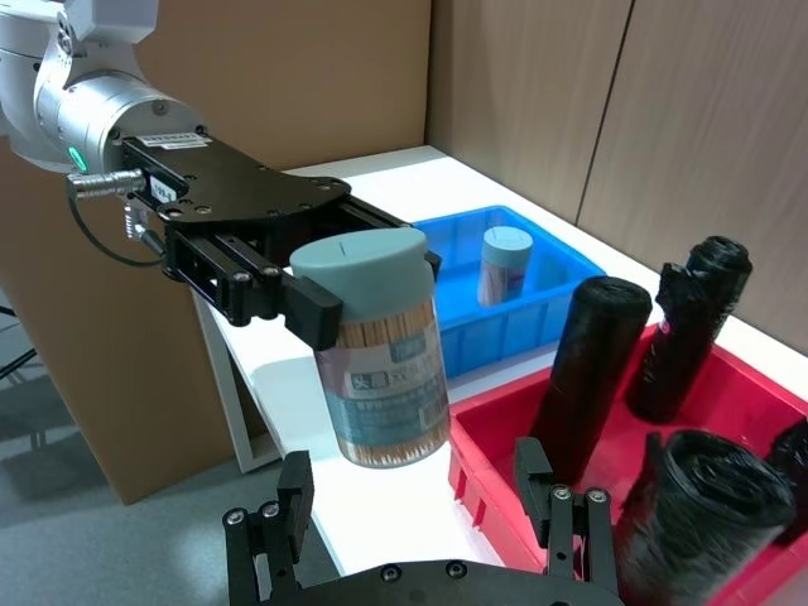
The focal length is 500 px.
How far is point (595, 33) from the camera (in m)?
0.596
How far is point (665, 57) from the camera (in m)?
0.535
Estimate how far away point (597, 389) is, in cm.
30.9
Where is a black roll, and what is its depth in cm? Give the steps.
Pixel: (610, 308)
Opposite edges: (555, 365), (615, 390)
Apparent size = √((615 - 555)² + (390 - 365)²) = 65 px
Real size ≈ 4.0 cm
Distance = focal length · real size / apparent size = 500 · 4.0 / 65 = 30.8 cm
